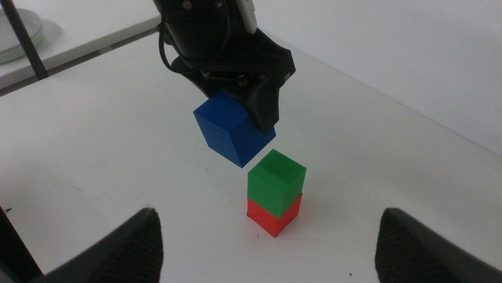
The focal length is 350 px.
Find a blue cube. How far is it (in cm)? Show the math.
Location: (234, 137)
Edge pixels: (200, 107), (259, 151)
Apparent span = sqrt((259 - 200)**2 + (151 - 107)**2) = 74 px
True span ~ 6.9 cm
Depth = focal length * true span / apparent span = 350 * 6.9 / 74 = 32.6 cm
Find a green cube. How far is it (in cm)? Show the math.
Location: (276, 177)
Edge pixels: (259, 205), (291, 159)
Apparent span = sqrt((291 - 259)**2 + (205 - 159)**2) = 56 px
True span ~ 7.0 cm
Depth = focal length * true span / apparent span = 350 * 7.0 / 56 = 43.8 cm
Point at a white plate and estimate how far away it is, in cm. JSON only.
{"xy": [11, 48], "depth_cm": 74.2}
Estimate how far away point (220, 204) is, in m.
0.501
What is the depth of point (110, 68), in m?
0.716
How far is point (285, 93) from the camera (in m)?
0.678
